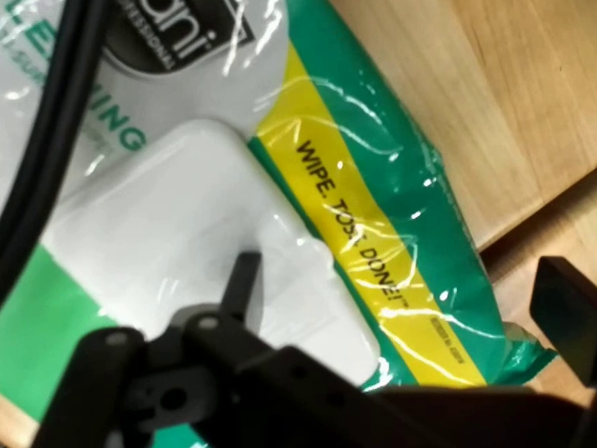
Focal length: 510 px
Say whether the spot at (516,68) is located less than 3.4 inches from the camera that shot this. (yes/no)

No.

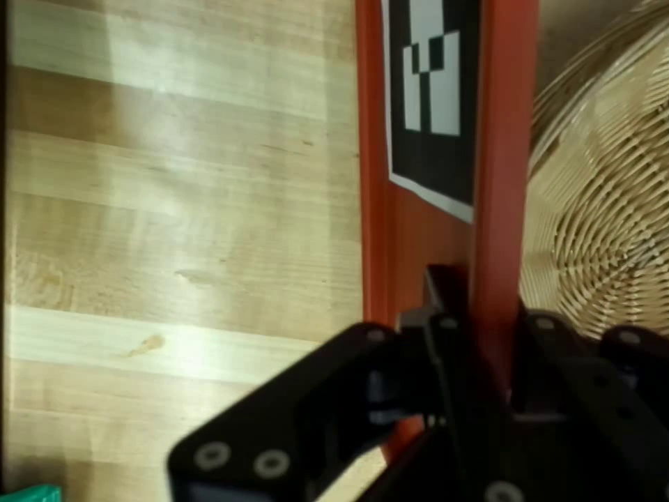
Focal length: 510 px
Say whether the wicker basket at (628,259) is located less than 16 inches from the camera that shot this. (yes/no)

Yes.

